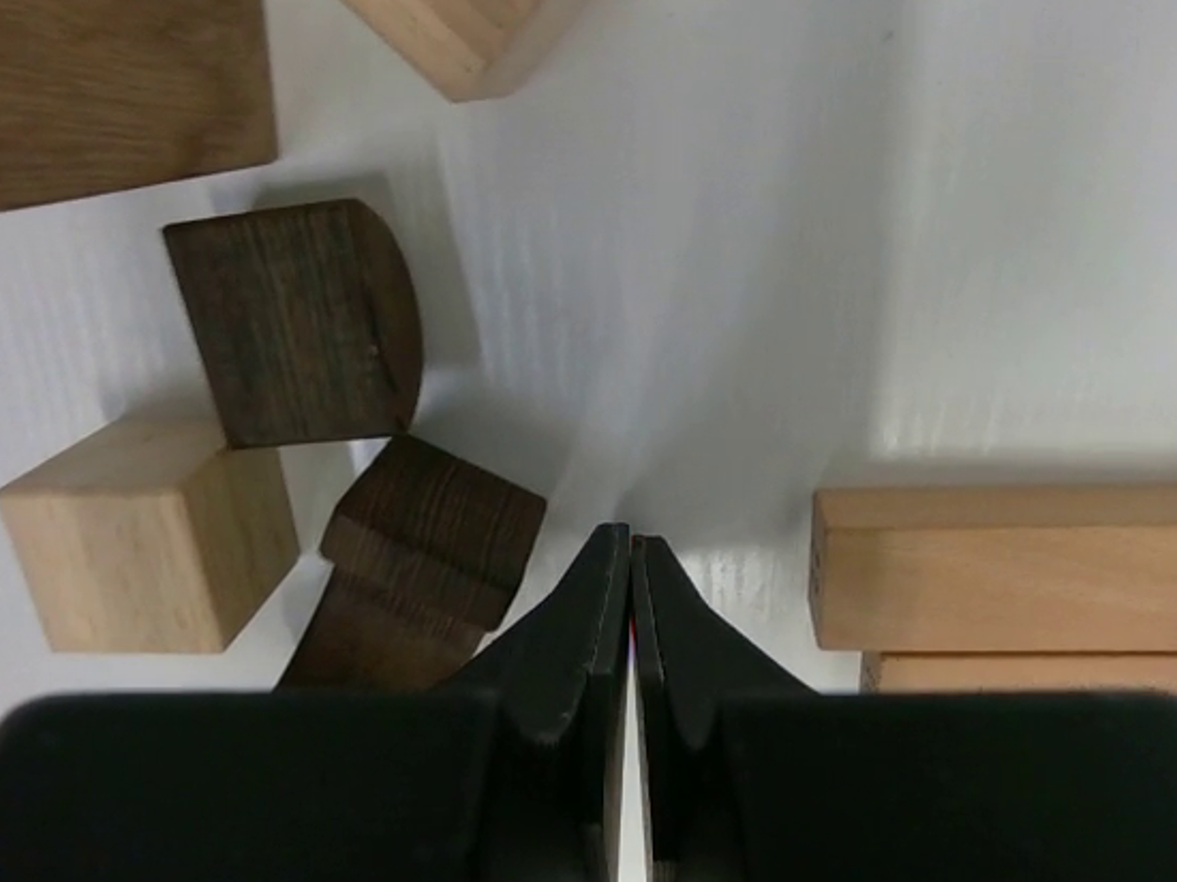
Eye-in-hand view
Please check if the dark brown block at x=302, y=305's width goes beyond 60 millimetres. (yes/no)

No

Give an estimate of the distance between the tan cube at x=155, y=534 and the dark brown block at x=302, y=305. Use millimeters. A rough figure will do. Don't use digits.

Forty-one millimetres

